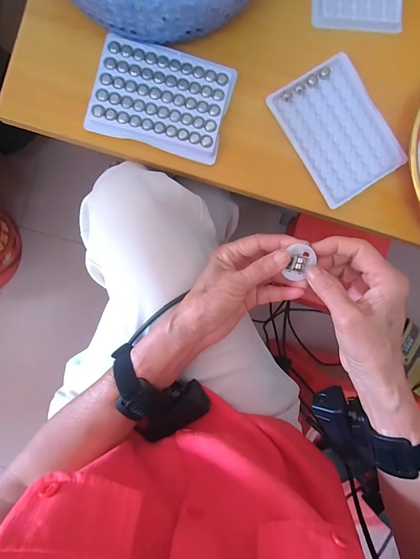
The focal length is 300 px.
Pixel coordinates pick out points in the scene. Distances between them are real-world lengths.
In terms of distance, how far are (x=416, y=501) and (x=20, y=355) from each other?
3.195 ft

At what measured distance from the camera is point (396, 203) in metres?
0.316

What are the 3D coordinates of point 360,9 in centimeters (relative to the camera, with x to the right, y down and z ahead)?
(15.0, -27.0, 30.4)

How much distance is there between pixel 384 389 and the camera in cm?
23.5

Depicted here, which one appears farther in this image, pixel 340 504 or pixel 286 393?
pixel 286 393

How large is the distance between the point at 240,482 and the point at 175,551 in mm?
73

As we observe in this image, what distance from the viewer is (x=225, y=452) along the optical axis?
0.264 metres

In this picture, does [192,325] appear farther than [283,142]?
No

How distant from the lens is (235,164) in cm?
30.6

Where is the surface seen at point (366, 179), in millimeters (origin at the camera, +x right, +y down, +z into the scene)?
(160, -103, 312)

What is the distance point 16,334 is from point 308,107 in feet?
3.065

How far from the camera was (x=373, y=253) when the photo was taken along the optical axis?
243mm

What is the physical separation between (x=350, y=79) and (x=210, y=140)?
159mm

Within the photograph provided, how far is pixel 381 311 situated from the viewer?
0.230 m

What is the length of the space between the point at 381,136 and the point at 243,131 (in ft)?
0.468

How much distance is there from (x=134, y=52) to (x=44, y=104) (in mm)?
100

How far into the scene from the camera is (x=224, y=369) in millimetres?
333

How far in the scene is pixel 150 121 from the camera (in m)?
0.288

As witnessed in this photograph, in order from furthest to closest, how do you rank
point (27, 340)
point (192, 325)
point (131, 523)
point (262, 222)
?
point (27, 340), point (262, 222), point (192, 325), point (131, 523)

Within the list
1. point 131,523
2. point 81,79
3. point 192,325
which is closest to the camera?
point 131,523

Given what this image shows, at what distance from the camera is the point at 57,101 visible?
11.74 inches

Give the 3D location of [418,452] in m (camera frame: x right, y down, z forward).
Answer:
(0.160, 0.133, 0.234)
